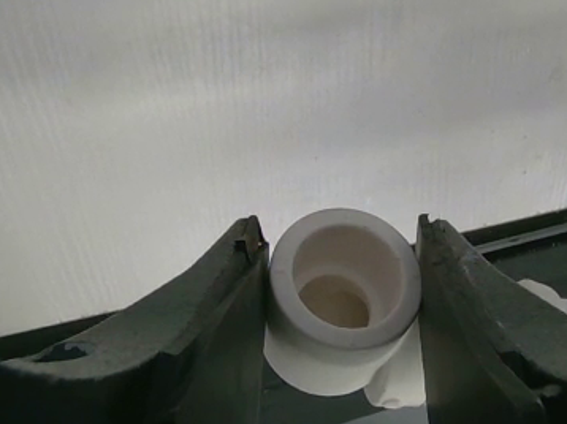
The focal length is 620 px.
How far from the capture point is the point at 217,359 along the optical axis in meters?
0.09

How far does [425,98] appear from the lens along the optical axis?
36.2 centimetres

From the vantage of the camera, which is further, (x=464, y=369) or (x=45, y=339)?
(x=45, y=339)

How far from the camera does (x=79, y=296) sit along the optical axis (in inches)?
14.86

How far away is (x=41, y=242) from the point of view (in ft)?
1.15

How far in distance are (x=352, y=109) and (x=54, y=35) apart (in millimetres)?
159

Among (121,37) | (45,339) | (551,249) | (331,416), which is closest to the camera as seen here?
(121,37)

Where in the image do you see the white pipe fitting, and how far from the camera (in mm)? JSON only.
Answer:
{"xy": [342, 301], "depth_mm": 146}

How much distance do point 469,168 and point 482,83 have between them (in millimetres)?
62

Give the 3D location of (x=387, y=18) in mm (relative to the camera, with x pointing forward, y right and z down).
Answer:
(327, 56, -105)

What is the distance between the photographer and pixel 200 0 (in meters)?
0.30

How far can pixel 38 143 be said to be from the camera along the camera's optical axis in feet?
1.04

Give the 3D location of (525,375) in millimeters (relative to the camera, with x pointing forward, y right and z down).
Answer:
(62, 24, 17)

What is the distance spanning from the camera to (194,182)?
0.35m

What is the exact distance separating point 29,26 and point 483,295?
25.9 cm

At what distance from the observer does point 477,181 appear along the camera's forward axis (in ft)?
1.35

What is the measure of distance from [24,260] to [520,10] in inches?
12.30

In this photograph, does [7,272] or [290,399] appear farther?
[290,399]
